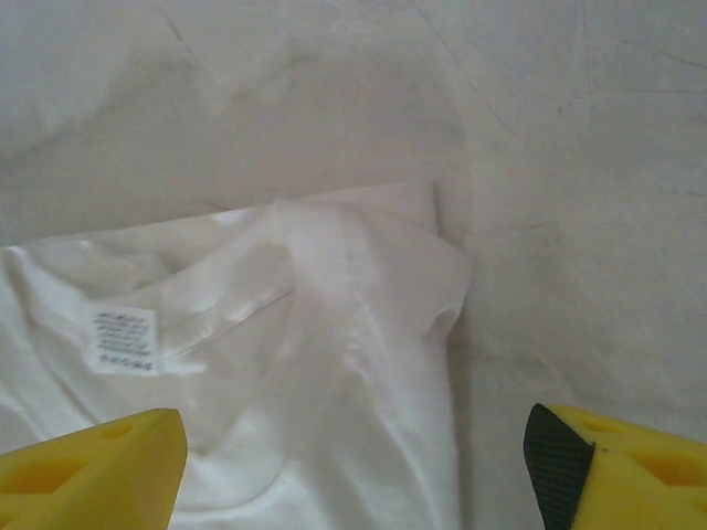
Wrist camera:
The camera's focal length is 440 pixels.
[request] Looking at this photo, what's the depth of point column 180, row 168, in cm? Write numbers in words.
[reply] nineteen centimetres
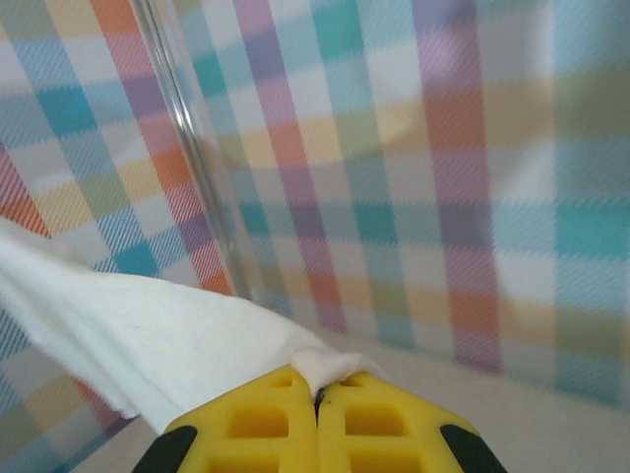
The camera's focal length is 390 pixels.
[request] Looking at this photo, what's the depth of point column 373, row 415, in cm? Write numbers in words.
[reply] seven centimetres
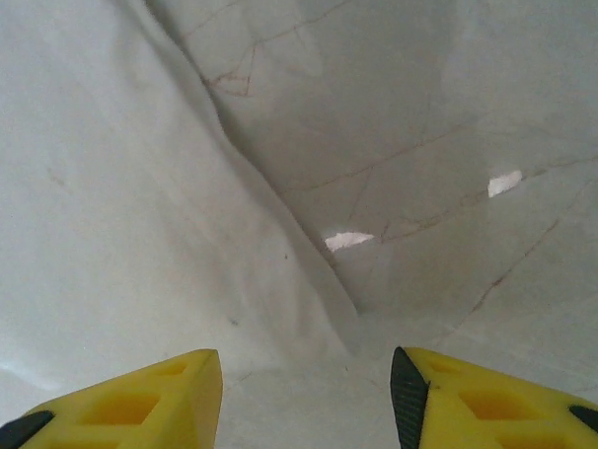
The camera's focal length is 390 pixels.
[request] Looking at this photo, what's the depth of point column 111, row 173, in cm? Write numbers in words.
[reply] ten centimetres
